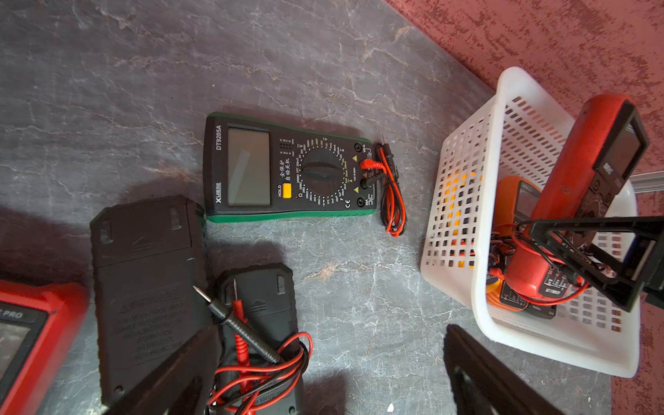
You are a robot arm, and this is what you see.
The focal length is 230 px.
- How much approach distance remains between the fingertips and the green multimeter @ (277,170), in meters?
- The green multimeter @ (277,170): 0.138 m.
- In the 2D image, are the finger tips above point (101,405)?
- Yes.
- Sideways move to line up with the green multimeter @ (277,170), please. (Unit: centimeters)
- Should be 4.7 cm left.
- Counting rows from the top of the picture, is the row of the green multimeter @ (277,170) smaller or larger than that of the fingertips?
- The row number is smaller for the green multimeter @ (277,170).
